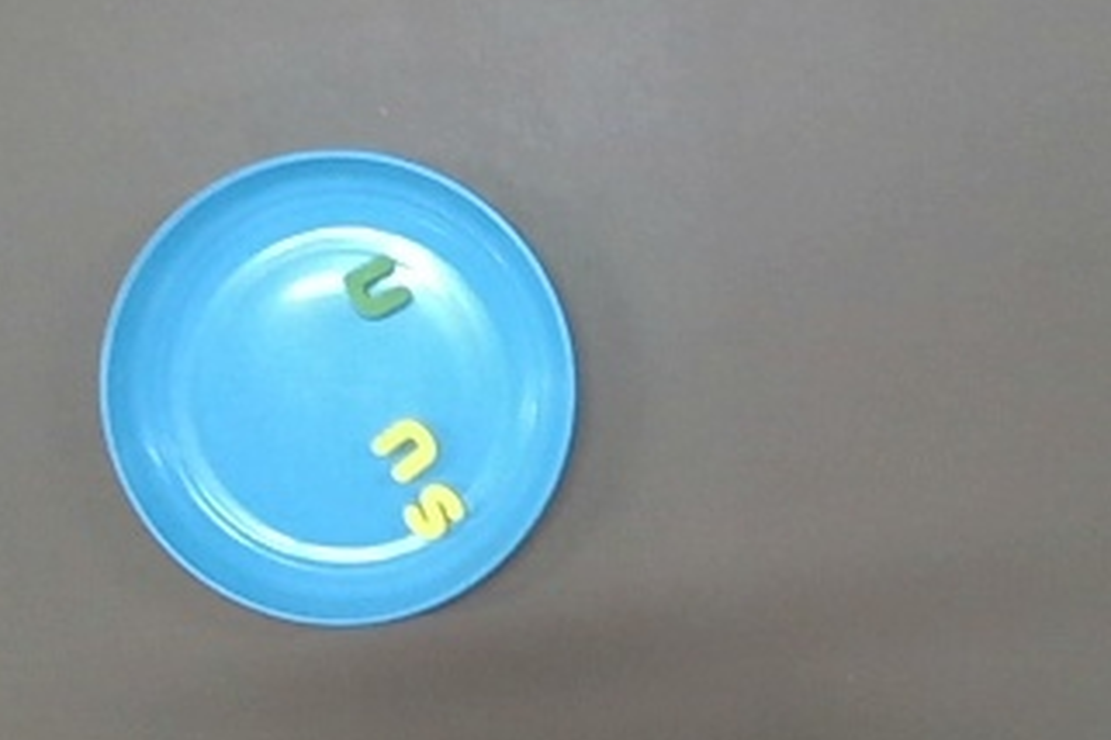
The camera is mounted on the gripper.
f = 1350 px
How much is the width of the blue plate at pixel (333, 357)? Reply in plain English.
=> Close to 0.197 m.
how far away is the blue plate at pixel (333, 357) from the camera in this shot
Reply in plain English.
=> It's roughly 0.576 m from the lens.
